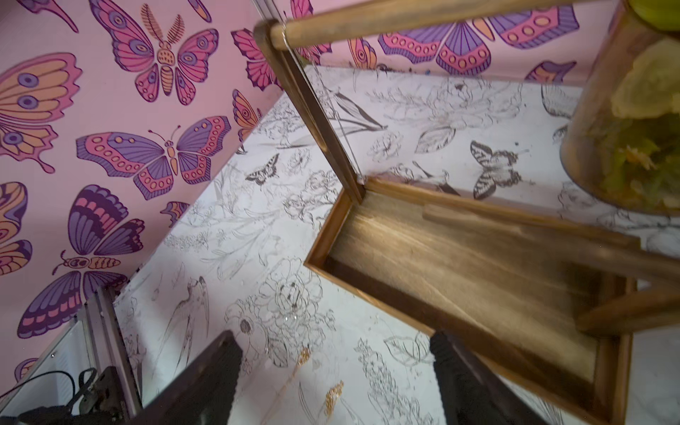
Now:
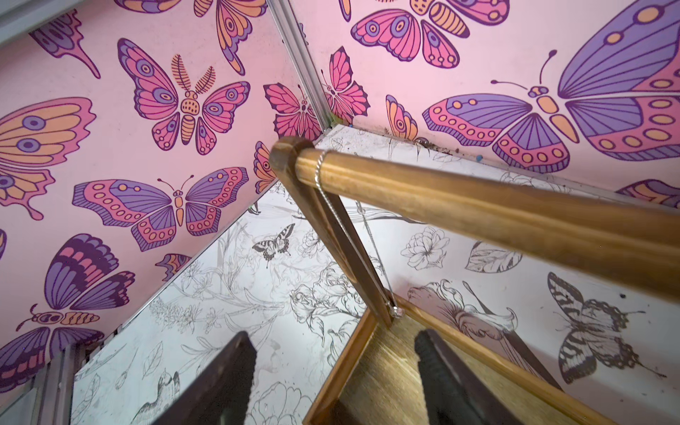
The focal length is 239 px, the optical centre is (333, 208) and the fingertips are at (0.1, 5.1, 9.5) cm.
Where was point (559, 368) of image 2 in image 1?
[473, 196]
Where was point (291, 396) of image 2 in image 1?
[294, 264]
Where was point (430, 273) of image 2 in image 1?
[389, 162]
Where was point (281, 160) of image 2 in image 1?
[258, 35]
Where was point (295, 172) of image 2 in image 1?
[270, 40]
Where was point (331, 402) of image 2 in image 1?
[323, 255]
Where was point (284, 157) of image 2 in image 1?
[262, 30]
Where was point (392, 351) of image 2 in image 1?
[363, 216]
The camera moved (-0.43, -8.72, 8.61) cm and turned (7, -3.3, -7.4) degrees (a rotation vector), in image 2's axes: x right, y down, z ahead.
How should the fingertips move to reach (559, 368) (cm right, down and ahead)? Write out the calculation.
Same point in image 1: (473, 196)
Lens distortion: small, but non-square pixels can throw off triangulation
Depth ≈ 21.6 cm
Right of the camera ≈ 20.5 cm
Down from the camera ≈ 13.5 cm
Offset = (right, down, depth) − fingertips = (20.5, 13.5, 21.6) − (0.1, 5.1, 9.5) = (20.4, 8.4, 12.1) cm
Between the fingers? no
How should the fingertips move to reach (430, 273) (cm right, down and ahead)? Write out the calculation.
Same point in image 1: (389, 162)
Lens distortion: small, but non-square pixels can throw off triangulation
Depth ≈ 30.7 cm
Right of the camera ≈ 12.4 cm
Down from the camera ≈ 7.8 cm
Offset = (right, down, depth) − fingertips = (12.4, 7.8, 30.7) − (0.1, 5.1, 9.5) = (12.3, 2.7, 21.2) cm
Between the fingers? no
